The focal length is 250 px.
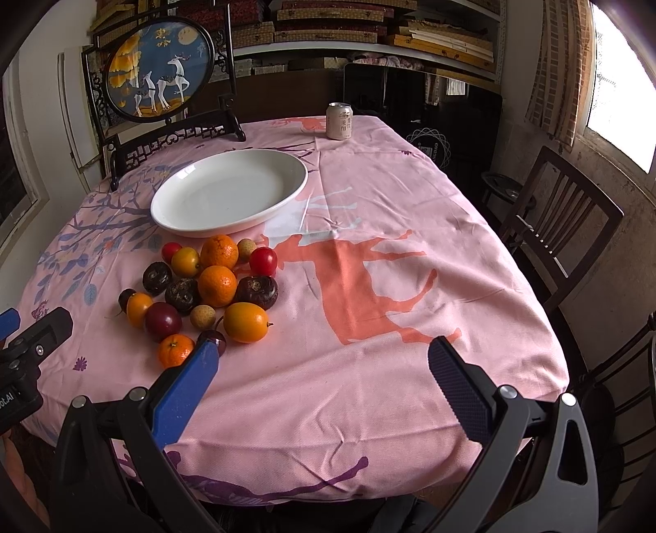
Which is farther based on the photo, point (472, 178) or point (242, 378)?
point (472, 178)

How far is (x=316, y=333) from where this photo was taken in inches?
8.82

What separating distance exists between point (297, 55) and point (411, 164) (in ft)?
3.829

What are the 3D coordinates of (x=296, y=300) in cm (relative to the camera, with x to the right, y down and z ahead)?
(-2.8, 3.2, 24.9)

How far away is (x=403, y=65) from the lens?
40.90 inches

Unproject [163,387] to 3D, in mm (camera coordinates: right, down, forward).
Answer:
(-54, 40, 65)

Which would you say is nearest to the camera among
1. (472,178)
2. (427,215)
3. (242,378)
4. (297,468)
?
(297,468)

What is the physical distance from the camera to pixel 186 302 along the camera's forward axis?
22.5 centimetres

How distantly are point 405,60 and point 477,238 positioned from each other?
4.576 ft

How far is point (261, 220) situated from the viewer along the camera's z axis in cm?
30.5

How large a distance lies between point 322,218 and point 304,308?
0.473 ft

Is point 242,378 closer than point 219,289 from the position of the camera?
Yes

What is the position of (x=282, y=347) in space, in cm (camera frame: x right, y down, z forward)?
(-3.7, 7.0, 21.3)

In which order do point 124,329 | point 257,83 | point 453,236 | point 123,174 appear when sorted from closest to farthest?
1. point 124,329
2. point 453,236
3. point 123,174
4. point 257,83

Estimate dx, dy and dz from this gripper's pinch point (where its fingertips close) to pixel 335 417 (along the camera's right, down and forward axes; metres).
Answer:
(0.007, 0.076, 0.035)

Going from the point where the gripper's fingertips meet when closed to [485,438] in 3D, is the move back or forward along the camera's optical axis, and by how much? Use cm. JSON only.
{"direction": "back", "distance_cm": 7.7}

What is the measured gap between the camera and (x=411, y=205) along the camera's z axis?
0.358 m

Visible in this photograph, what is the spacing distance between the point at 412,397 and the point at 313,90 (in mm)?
1338

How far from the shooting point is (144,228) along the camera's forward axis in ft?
1.091

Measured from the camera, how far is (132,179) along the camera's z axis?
0.476m

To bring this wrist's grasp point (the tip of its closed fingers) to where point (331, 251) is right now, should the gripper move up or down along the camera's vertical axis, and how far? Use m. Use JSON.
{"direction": "up", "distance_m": 0.055}

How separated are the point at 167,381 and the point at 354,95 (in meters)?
1.326

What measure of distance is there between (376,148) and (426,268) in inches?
13.97

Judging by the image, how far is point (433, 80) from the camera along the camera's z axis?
94.6 centimetres

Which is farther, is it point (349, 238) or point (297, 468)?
point (349, 238)

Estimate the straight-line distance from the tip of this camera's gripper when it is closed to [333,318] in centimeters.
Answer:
10.7

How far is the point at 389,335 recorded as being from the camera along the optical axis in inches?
8.23
